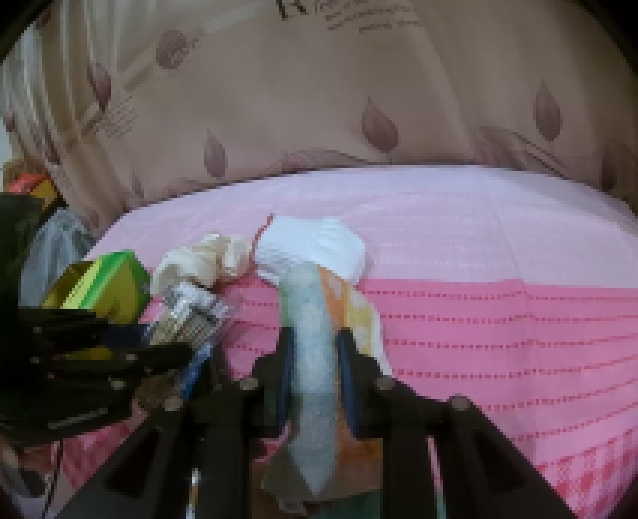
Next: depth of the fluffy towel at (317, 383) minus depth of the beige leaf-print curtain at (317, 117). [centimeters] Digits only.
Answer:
-21.8
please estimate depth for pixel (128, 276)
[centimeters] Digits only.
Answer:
20.7
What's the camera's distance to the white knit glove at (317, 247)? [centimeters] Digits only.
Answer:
18.7
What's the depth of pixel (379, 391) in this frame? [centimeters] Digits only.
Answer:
7.3
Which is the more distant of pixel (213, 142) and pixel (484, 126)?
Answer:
pixel (213, 142)
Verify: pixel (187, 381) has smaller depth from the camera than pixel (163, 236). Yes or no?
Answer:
Yes
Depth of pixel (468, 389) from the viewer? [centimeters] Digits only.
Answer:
11.2
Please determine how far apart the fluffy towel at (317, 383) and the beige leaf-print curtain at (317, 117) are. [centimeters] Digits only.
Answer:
32.9
